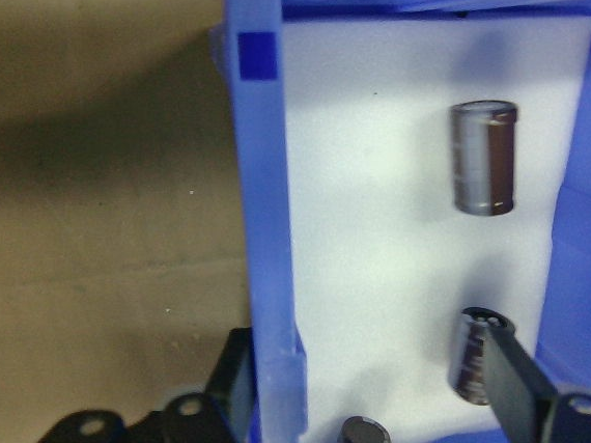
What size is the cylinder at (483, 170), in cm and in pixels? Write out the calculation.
Actual size: about 6.1 cm
Edge pixels: (483, 101), (483, 215)
Size in pixels = 215 - 101 = 114 px
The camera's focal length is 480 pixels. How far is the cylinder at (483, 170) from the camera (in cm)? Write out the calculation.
Distance = focal length * actual size / size in pixels = 480 * 6.1 / 114 = 25.7 cm
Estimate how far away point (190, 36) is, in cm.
24.5
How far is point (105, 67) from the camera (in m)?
0.243
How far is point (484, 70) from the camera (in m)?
0.260
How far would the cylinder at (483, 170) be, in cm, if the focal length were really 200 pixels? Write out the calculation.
Distance = focal length * actual size / size in pixels = 200 * 6.1 / 114 = 10.7 cm
